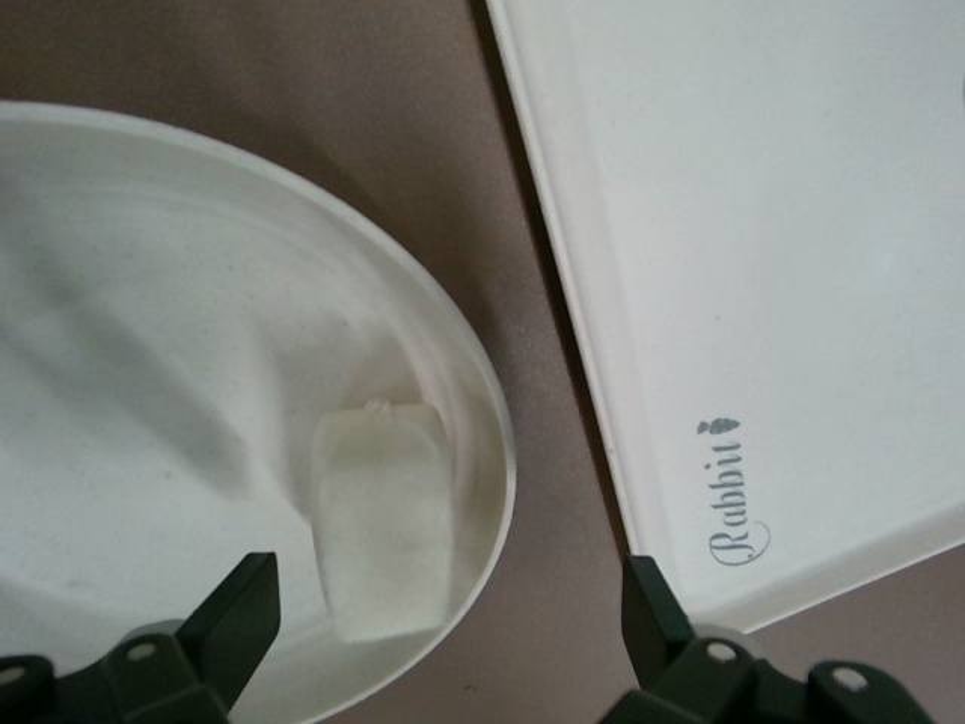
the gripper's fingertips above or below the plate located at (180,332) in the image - below
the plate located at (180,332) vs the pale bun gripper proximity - the pale bun
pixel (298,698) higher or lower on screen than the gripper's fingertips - lower
